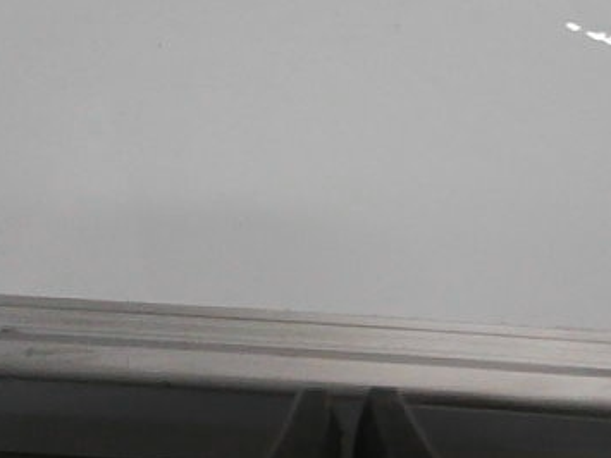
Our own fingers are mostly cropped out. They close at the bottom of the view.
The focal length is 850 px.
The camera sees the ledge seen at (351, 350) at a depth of 214 millimetres.
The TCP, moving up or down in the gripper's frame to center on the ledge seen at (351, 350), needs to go 36 millimetres down.
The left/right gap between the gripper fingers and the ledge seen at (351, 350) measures 2 millimetres to the right.
